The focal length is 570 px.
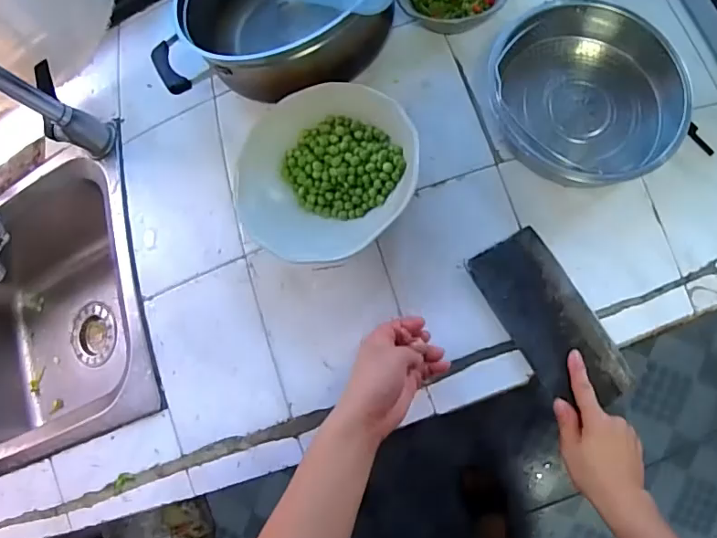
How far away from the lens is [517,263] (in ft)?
1.880

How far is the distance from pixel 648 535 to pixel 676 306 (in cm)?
25.5

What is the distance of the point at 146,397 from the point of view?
2.099 feet

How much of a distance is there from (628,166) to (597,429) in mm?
301

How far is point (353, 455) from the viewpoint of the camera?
43.2 cm

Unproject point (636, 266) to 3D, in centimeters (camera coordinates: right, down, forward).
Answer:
(29.6, -0.7, 55.2)

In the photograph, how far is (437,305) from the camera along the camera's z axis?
593 mm

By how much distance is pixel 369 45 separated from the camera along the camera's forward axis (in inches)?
23.53

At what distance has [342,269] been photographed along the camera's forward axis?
0.624 metres

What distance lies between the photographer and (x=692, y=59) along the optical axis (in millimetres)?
585

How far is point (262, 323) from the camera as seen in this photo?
24.67 inches

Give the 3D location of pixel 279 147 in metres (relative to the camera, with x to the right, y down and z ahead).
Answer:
(-0.091, -0.131, 0.605)

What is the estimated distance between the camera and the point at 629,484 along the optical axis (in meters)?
0.440

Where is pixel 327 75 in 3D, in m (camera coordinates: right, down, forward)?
(-0.045, -0.222, 0.629)

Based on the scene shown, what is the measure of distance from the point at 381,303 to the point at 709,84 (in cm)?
48.3

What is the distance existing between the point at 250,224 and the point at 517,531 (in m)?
0.973
